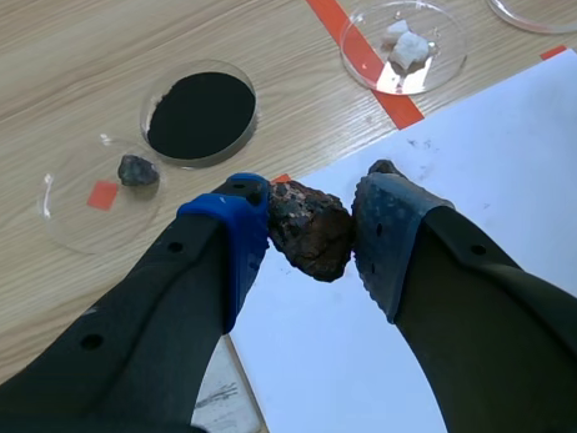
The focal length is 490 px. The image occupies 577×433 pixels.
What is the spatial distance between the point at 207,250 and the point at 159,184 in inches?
10.07

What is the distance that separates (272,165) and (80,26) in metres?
0.241

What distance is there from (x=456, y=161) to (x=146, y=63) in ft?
0.848

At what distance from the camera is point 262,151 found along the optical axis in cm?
35.0

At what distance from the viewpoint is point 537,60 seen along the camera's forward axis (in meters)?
0.351

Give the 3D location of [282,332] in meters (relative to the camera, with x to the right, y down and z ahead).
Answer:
(-0.004, 0.069, 0.296)

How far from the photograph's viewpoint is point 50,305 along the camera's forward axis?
0.322 metres

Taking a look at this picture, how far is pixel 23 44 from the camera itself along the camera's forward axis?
43.3cm

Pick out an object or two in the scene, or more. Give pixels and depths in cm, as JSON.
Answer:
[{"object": "mineral", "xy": [310, 232], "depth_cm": 14.4}, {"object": "iron filings", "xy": [200, 115], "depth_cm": 36.7}]

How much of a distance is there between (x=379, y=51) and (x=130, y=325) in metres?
0.337

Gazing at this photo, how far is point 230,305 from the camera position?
0.130 m

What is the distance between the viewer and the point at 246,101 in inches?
14.43

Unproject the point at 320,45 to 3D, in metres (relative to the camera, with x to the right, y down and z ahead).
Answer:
(0.025, -0.135, 0.383)

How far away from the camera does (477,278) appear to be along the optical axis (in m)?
0.096

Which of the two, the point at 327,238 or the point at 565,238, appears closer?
the point at 327,238

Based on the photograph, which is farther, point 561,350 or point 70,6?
point 70,6

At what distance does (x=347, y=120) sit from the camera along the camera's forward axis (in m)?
0.351

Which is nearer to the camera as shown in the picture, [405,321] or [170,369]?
[170,369]
